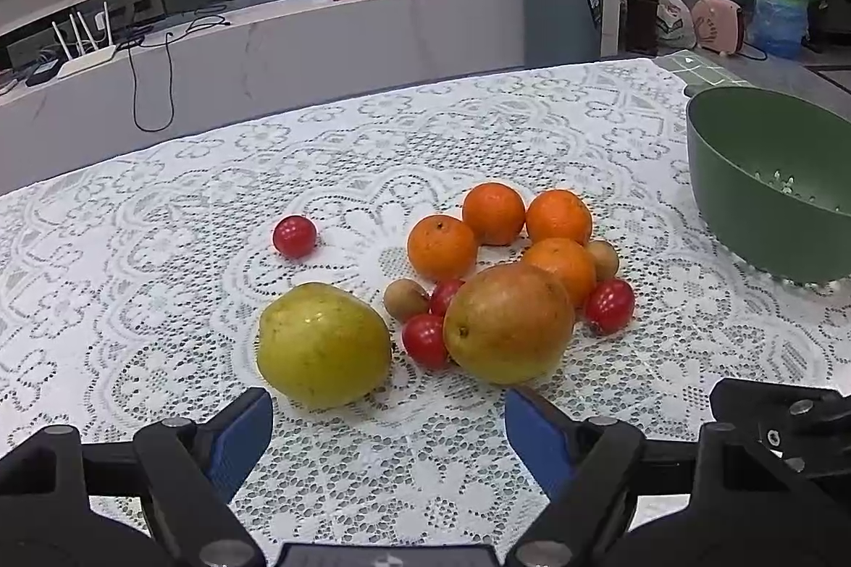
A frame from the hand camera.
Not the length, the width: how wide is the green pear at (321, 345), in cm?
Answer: Probably around 6.7 cm.
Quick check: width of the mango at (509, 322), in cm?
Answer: roughly 6.4 cm
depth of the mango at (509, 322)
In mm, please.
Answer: Looks like 252 mm.
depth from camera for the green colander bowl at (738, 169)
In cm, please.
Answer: Depth: 28.2 cm.
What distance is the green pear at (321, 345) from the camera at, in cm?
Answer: 25.8 cm.
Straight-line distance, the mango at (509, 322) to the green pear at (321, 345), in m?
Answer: Estimated: 0.091 m.
